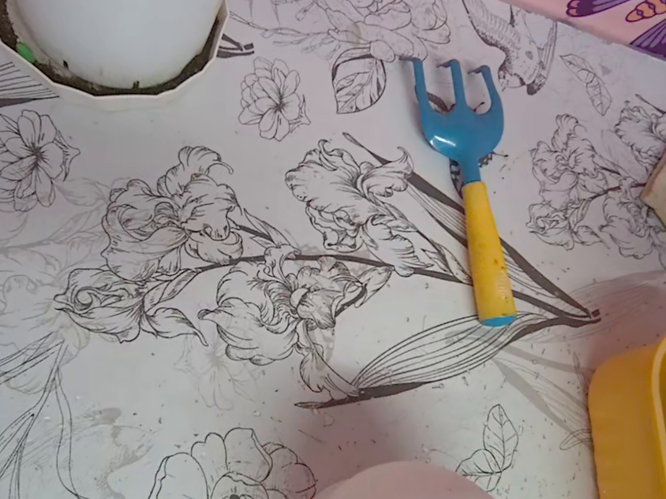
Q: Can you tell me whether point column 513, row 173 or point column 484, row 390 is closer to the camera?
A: point column 484, row 390
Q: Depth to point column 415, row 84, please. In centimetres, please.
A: 44.0 centimeters
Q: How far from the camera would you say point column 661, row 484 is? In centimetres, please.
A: 35.1 centimeters
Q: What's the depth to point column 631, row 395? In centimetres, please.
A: 38.3 centimeters
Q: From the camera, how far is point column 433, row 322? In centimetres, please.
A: 39.4 centimeters
